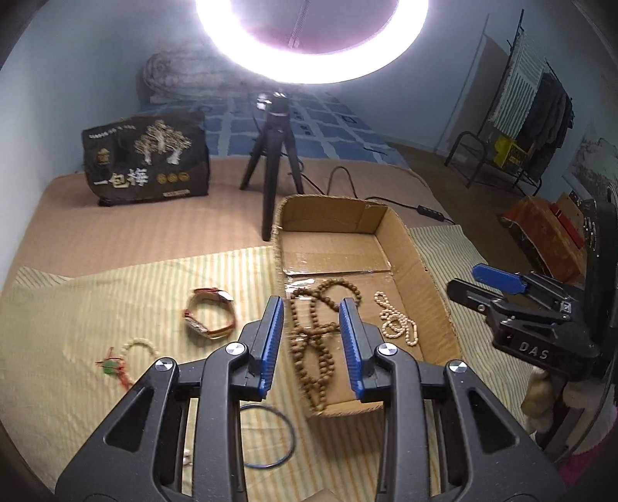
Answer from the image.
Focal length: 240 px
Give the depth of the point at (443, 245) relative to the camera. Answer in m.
Somewhere near 0.396 m.
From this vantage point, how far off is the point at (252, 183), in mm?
424 mm or so.
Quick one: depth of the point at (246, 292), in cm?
That's 26.8 cm.
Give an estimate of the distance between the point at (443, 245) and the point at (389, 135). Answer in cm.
~156.4 cm
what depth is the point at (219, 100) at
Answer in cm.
Close to 80.1 cm.
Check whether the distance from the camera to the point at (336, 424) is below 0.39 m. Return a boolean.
true
